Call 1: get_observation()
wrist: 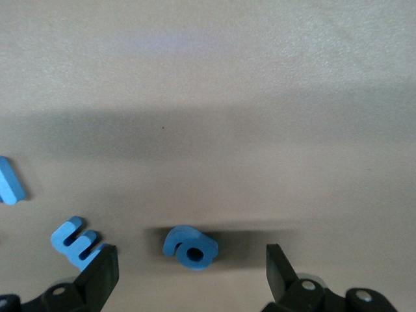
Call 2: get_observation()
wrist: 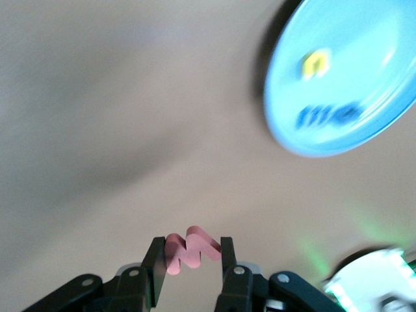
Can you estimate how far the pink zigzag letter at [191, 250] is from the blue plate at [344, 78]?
23.8 cm
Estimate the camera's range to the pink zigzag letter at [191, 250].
14.4 cm
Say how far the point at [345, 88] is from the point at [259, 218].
21.3 cm
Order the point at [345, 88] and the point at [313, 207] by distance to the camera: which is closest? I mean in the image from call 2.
The point at [345, 88]
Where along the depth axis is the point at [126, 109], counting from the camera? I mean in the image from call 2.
22.9 cm
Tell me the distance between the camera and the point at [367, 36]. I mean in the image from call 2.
24.2 cm
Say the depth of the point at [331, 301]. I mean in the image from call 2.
9.4 cm
